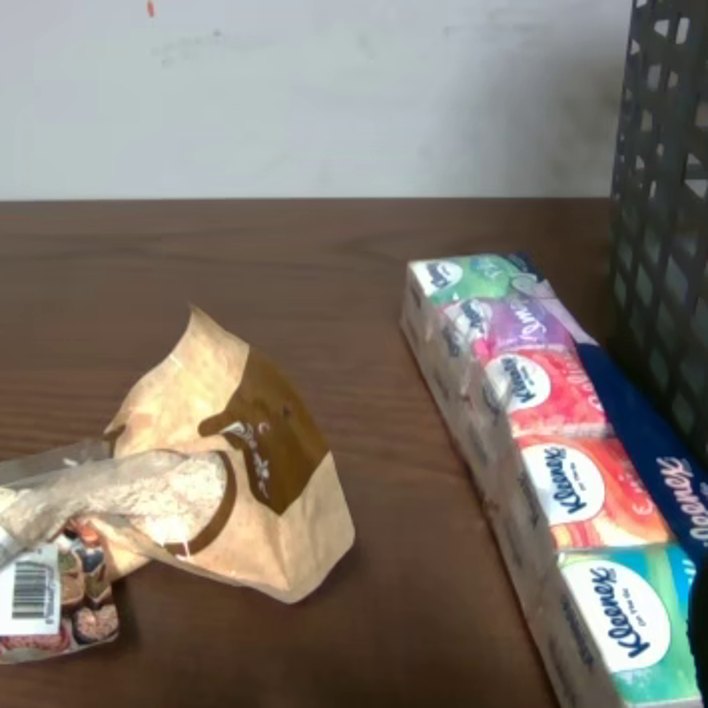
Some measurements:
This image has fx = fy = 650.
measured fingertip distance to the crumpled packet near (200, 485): 7.3 inches
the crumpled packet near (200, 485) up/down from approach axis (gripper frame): down: 3.9 inches
